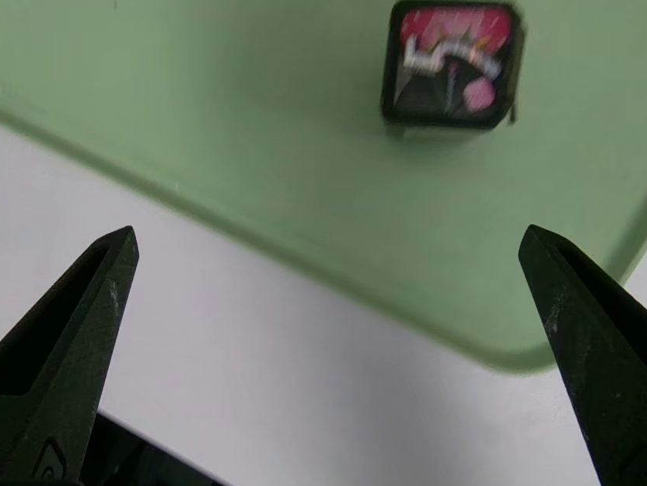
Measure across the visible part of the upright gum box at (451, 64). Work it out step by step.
Actual span ≈ 4.3 cm
Opposite edges: (384, 63), (520, 67)
Span in the image = √((520 − 384)² + (67 − 63)²) = 136 px
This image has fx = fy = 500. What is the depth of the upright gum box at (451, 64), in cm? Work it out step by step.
Depth = focal length × actual span ÷ span in the image = 500 × 4.3 ÷ 136 = 15.8 cm
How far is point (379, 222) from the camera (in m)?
0.256
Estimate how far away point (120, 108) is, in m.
0.278
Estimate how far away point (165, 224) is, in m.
0.285
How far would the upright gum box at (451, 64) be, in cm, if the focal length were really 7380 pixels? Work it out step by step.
Depth = focal length × actual span ÷ span in the image = 7380 × 4.3 ÷ 136 = 233.3 cm
